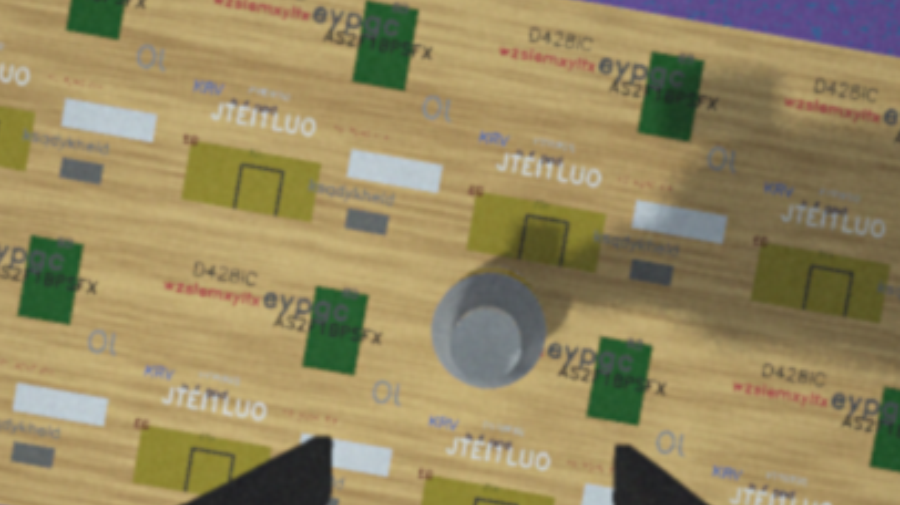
Relative to where the gripper currently aims, the spot at <748, 49> lies 15.6 centimeters to the right and 17.1 centimeters up.
To land the fingertips on the spot at <845, 67>, translate the gripper 21.7 centimeters to the right, 15.9 centimeters up and 21.3 centimeters forward.
Relative to where the jaws point in the wrist view, the bottle near <488, 331> is 1.7 centimeters up.
Ignoring sideways offset, the bottle near <488, 331> is ahead of the fingertips along the gripper's axis by 9.2 centimeters.
To be level with the spot at <748, 49>, the gripper must still advance 21.2 centimeters.
